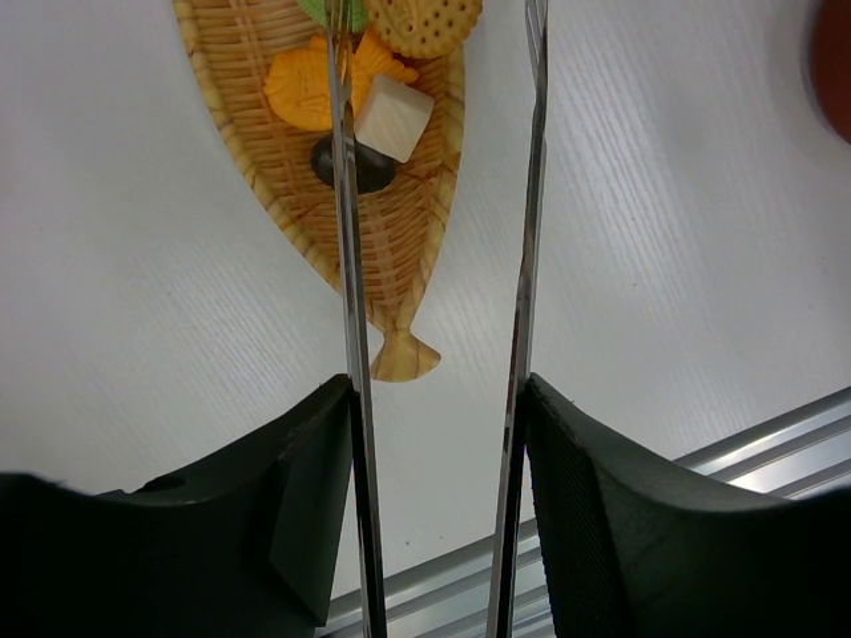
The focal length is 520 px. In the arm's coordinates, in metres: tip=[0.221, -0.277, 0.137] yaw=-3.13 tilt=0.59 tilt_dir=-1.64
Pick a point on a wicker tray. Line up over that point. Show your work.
Wicker tray: at (234, 39)
Going straight down, the gripper lands at: (425, 289)
Gap right in the image ≈ -0.078 m
Gap up in the image ≈ 0.113 m
Image right, in the arm's axes = (cos(yaw), sin(yaw)) = (cos(-3.13), sin(-3.13)) = (-1.000, -0.012)
Image up, in the arm's axes = (-sin(yaw), cos(yaw)) = (0.012, -1.000)
Move = gap right × image right + gap up × image up = -0.078 × (-1.000, -0.012) + 0.113 × (0.012, -1.000) = (0.079, -0.112) m
Target = tip + move = (0.221, -0.277) + (0.079, -0.112) = (0.300, -0.389) m
Distance to move = √(0.079² + (-0.112)²) = 0.137 m
Already lined up (within 0.02 m)? 0.137 ≥ 0.02, so no
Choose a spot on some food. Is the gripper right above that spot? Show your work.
Food: at (418, 27)
Going straight down, the gripper lands at: (425, 289)
Gap right in the image ≈ -0.003 m
Gap up in the image ≈ 0.113 m
Image right, in the arm's axes = (cos(yaw), sin(yaw)) = (cos(-3.13), sin(-3.13)) = (-1.000, -0.012)
Image up, in the arm's axes = (-sin(yaw), cos(yaw)) = (0.012, -1.000)
Move = gap right × image right + gap up × image up = -0.003 × (-1.000, -0.012) + 0.113 × (0.012, -1.000) = (0.004, -0.113) m
Target = tip + move = (0.221, -0.277) + (0.004, -0.113) = (0.225, -0.390) m
Distance to move = √(0.004² + (-0.113)²) = 0.113 m
Lined up (within 0.02 m)? 0.113 ≥ 0.02, so no
